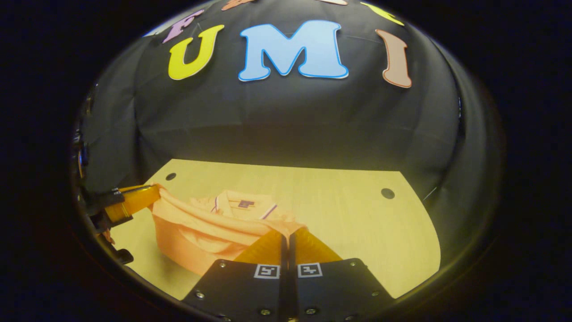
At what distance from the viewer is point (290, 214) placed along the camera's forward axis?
336mm

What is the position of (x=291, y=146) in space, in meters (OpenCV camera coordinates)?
(0.014, -0.073, 0.486)

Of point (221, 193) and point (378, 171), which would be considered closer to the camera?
point (221, 193)

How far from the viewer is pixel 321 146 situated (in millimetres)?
474

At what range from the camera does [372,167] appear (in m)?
0.495

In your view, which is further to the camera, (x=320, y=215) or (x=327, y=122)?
(x=327, y=122)

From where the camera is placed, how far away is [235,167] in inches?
20.56

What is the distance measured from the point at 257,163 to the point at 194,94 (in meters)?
0.418

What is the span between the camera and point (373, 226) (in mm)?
283

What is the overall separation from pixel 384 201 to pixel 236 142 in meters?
0.556

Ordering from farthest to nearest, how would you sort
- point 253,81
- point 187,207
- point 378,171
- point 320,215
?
point 378,171 > point 253,81 > point 320,215 > point 187,207

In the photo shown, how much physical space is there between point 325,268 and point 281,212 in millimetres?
289

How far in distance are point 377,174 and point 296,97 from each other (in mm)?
424

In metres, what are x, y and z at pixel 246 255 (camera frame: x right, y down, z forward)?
(-0.031, 0.077, 0.083)

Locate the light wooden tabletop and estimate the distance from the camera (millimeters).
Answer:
(357, 223), 300 millimeters

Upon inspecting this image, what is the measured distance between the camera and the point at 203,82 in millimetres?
383

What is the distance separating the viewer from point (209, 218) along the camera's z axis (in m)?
0.177

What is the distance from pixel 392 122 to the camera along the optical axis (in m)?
0.383
